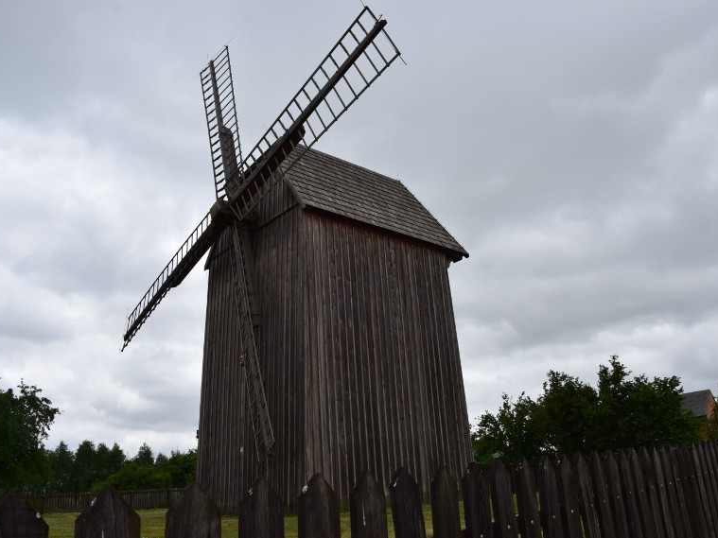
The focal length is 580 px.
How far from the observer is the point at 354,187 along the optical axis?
15.7m

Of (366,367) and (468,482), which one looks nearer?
(468,482)

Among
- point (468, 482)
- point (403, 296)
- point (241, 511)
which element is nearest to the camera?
point (241, 511)

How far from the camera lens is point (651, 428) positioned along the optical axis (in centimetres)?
2104

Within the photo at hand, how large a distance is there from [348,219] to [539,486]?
34.7 ft

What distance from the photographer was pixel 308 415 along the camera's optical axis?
1146cm

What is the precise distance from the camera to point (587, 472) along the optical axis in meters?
4.41

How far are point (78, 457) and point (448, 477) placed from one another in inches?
3397

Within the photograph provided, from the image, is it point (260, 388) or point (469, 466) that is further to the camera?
point (260, 388)

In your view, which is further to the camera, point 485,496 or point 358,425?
point 358,425

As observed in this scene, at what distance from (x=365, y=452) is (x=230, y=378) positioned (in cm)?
408

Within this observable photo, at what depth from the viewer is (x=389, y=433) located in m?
12.6

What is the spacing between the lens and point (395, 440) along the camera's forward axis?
12711mm

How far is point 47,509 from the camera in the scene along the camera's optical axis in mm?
27307

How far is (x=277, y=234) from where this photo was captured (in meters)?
13.9

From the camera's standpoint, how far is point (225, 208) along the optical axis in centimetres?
1447

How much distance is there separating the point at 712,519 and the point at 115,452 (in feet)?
270

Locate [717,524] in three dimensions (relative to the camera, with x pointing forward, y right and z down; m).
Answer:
(6.25, 3.81, 2.71)

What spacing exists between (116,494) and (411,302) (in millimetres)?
12919

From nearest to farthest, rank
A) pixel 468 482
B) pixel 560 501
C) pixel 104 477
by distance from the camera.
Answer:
pixel 468 482 < pixel 560 501 < pixel 104 477

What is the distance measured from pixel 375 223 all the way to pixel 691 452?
9.42 metres

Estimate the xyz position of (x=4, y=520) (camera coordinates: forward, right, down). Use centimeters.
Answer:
(176, -109, 77)

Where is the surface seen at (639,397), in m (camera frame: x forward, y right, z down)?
(21.38, 10.24, 4.69)
